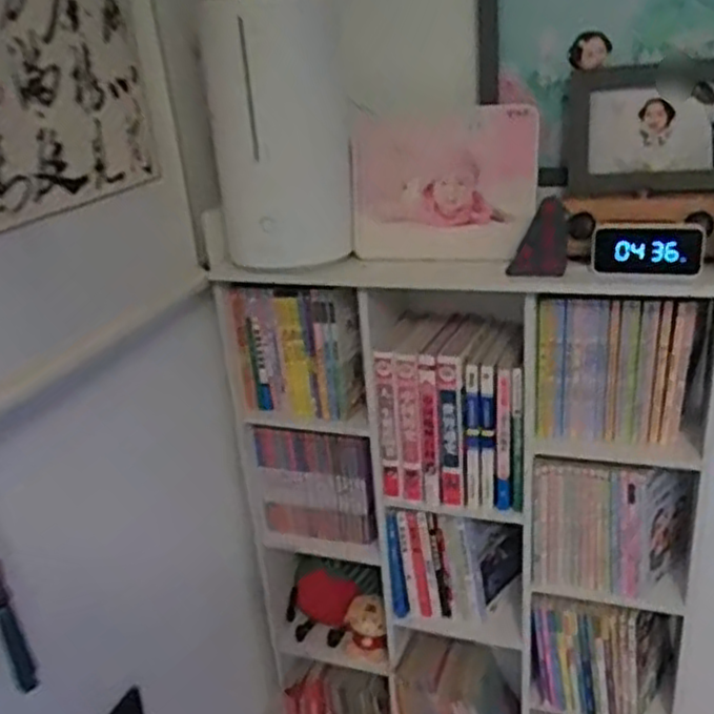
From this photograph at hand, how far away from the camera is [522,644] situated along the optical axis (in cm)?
130.4

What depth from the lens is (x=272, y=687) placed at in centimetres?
155.1

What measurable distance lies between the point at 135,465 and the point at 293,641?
48.6 centimetres

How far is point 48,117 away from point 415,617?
973 millimetres

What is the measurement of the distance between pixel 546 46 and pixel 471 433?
55.5 centimetres

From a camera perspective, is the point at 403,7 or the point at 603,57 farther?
the point at 403,7

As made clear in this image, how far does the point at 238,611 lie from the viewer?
1.57 meters

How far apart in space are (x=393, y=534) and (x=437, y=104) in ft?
2.33

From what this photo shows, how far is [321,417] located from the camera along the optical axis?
1.28 metres

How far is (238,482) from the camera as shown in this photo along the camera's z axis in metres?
1.45

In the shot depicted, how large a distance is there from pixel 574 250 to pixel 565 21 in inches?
12.42

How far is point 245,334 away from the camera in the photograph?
4.148 feet

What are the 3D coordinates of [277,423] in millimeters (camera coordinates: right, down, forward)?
(-135, 112, 1330)

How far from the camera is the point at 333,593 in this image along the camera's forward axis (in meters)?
1.48

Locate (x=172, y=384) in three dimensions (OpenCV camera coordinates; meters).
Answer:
(-0.298, 0.045, 1.280)

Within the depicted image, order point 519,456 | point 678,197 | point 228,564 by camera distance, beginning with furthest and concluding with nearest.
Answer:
point 228,564 → point 519,456 → point 678,197

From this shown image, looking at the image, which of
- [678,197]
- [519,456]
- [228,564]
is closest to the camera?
[678,197]

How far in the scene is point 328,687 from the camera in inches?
60.72

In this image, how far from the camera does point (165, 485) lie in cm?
143.5

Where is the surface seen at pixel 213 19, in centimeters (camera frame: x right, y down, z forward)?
(-19.2, -45.1, 107.6)

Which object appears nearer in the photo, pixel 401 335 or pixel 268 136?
pixel 268 136

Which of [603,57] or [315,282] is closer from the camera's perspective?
[603,57]

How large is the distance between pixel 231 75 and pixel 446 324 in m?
0.49
